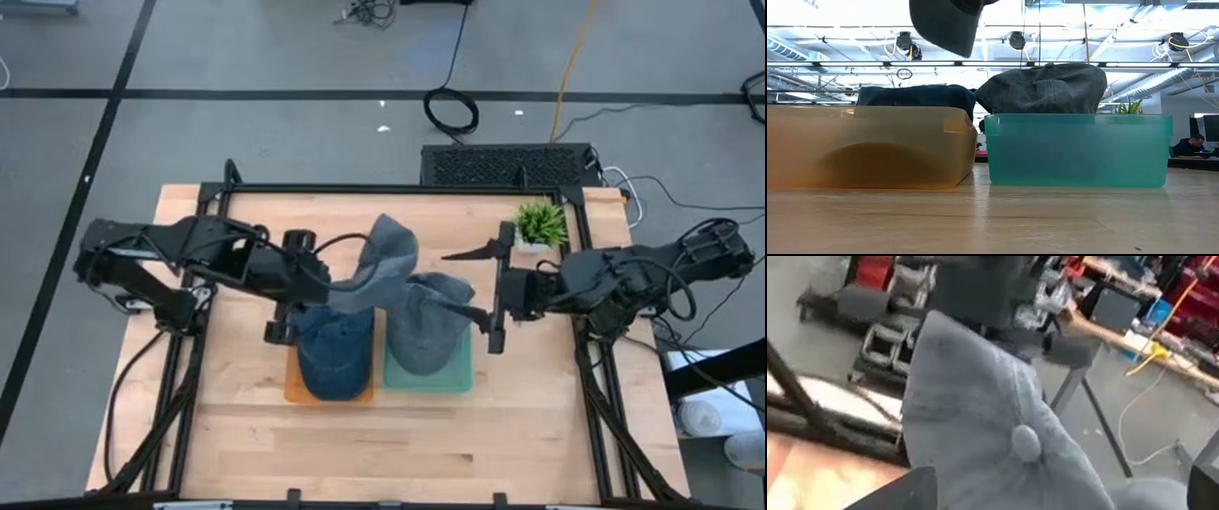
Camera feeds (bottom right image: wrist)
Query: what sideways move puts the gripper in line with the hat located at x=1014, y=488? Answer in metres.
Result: Left 0.011 metres.
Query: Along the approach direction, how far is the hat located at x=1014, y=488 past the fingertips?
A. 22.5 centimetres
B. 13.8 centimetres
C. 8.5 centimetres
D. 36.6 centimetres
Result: C.
